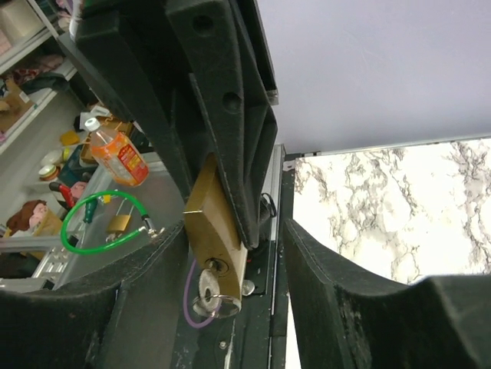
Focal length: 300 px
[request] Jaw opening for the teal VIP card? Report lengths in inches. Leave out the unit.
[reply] No teal VIP card in this image.
[request] Teleop here, how wide is the orange label so I can set the jaws? Report lengths in inches. Leave out the unit.
[reply] 3.3
